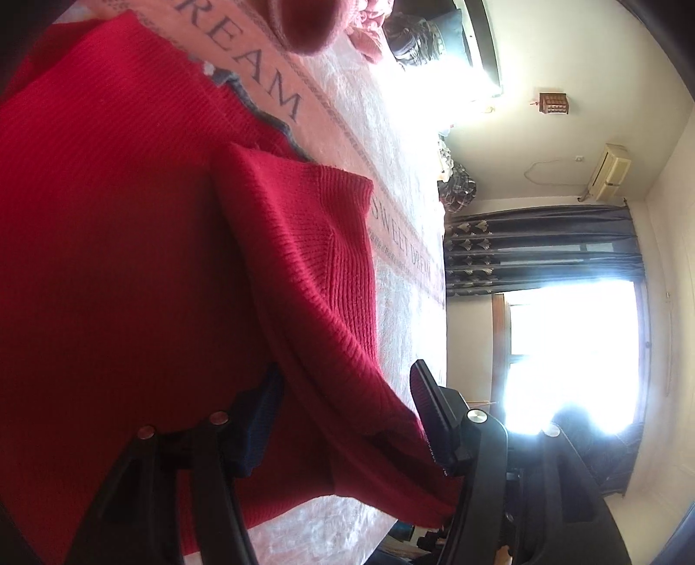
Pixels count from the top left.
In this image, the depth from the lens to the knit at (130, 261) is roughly 8.4 centimeters.
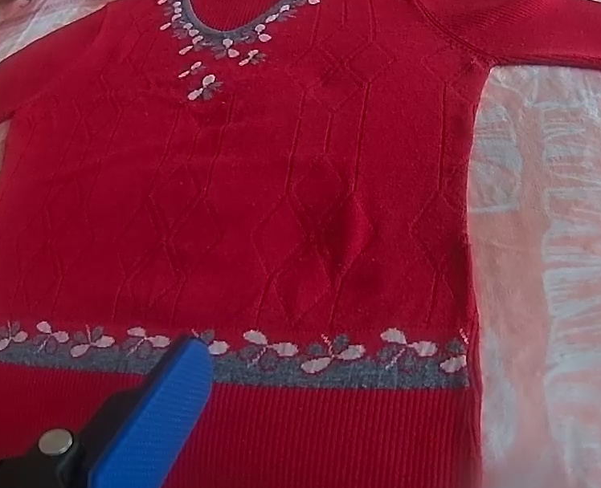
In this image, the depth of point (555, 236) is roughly 27.7 centimeters.
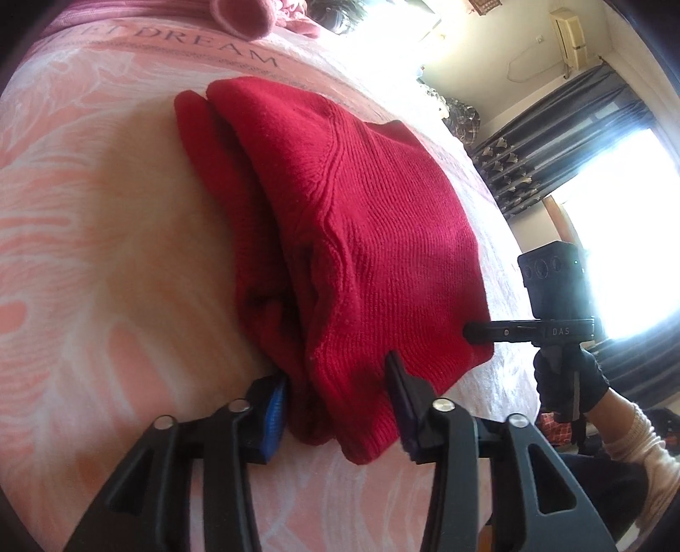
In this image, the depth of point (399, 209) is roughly 15.1 centimeters.
